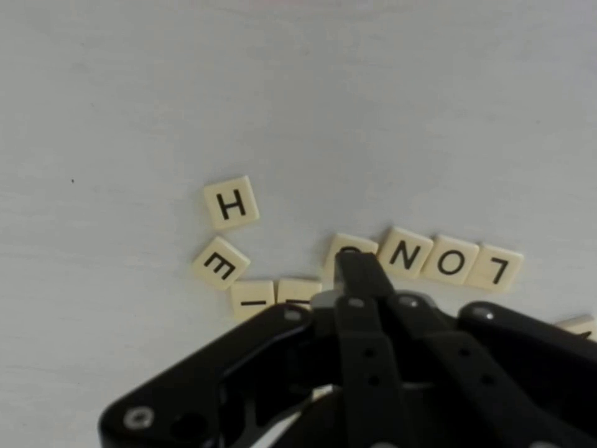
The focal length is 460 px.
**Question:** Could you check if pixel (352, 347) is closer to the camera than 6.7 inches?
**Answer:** Yes

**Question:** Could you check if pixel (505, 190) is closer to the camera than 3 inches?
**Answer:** No

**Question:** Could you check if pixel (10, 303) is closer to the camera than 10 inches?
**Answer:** Yes

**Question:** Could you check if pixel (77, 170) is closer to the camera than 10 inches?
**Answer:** Yes

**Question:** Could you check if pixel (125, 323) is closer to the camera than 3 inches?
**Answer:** No

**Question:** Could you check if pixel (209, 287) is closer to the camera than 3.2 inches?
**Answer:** No

